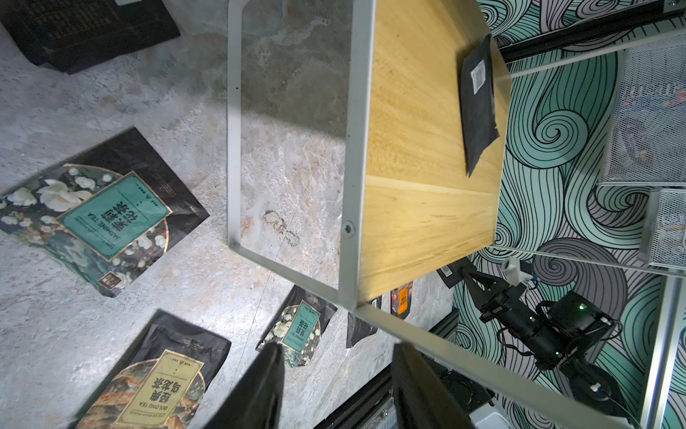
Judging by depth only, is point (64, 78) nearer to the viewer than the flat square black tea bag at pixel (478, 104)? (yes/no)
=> yes
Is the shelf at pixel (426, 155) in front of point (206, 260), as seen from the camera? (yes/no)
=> yes
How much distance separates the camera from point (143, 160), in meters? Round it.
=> Maybe 0.18 meters.
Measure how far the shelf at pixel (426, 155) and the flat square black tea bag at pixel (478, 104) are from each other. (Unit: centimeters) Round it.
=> About 9 centimeters apart.
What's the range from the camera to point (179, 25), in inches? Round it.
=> Roughly 7 inches.
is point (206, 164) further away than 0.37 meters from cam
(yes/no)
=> no
